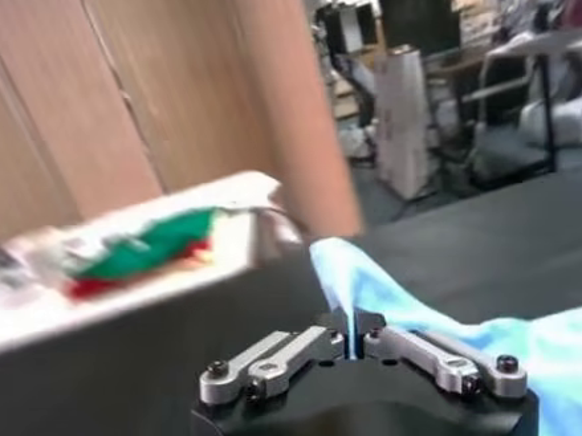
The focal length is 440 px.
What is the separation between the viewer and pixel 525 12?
102.98 inches

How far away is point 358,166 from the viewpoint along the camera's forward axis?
3707mm

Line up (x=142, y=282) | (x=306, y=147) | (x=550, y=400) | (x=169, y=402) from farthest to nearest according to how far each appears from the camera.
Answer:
(x=306, y=147) → (x=142, y=282) → (x=169, y=402) → (x=550, y=400)

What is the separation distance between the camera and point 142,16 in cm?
155.2

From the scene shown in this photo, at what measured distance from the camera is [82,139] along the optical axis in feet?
5.70

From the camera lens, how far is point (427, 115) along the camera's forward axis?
226.8cm

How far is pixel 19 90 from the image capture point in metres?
1.74

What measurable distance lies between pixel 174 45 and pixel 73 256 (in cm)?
110.4

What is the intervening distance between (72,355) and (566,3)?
2.10 meters

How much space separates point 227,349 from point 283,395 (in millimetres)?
309

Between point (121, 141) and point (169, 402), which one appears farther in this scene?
point (121, 141)

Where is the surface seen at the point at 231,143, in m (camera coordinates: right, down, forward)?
(-0.237, -0.300, 1.792)

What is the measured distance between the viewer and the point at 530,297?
14.57 inches

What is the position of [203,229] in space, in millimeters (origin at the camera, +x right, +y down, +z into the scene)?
(-146, 20, 756)

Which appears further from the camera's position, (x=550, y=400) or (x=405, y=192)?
(x=405, y=192)

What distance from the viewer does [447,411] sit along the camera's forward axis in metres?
0.14

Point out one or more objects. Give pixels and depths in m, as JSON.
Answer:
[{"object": "thin blue cloth", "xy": [544, 354], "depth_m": 0.297}]

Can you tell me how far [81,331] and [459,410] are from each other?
56.9 centimetres
